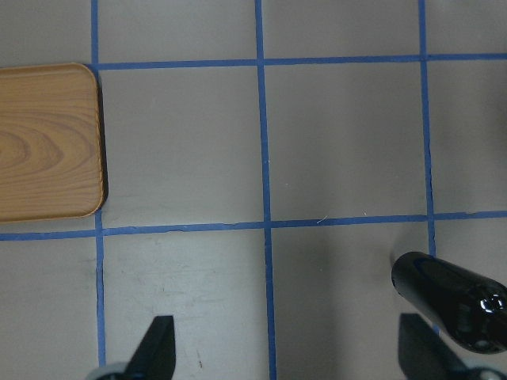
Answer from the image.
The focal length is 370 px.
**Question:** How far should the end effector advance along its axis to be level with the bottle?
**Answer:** About 18.6 cm.

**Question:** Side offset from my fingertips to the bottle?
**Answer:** Something like 18.5 cm to the right.

